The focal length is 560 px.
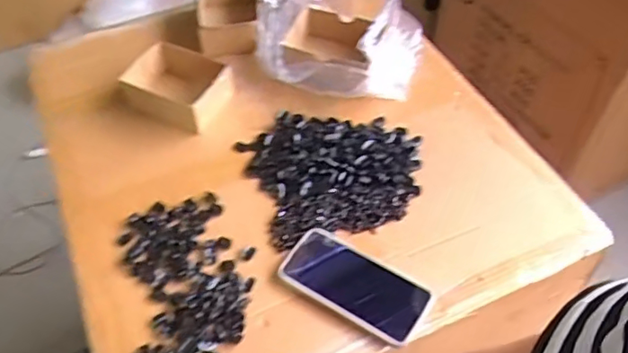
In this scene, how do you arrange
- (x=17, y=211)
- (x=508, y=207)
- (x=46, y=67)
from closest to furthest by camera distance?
(x=508, y=207), (x=46, y=67), (x=17, y=211)

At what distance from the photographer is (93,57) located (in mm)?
949

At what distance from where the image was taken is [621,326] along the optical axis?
275 millimetres

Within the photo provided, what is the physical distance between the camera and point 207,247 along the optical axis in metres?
0.670

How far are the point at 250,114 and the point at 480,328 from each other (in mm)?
423

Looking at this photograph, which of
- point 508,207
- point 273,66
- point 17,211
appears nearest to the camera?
point 508,207

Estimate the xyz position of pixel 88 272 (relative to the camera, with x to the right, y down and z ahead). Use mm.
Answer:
(-265, 113, 649)

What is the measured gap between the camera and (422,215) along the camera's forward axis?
27.53 inches

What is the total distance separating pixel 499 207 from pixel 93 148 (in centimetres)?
54.3

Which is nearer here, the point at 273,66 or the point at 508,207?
the point at 508,207

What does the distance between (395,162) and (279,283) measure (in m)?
0.233

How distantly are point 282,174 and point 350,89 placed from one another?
18.0cm

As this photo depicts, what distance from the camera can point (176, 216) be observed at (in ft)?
2.265

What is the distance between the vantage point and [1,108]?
204.8 centimetres

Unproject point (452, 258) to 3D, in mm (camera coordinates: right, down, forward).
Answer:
(163, 96, 657)

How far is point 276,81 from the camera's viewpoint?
2.732 feet

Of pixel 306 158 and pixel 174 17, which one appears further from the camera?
pixel 174 17

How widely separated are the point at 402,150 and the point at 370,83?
0.120 meters

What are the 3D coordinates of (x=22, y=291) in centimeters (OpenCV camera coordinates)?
(-85.5, 33.8, 161.4)

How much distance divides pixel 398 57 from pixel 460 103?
11.3cm

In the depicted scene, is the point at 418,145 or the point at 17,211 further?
the point at 17,211

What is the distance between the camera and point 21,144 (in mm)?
1879

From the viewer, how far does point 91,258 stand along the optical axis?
660 millimetres
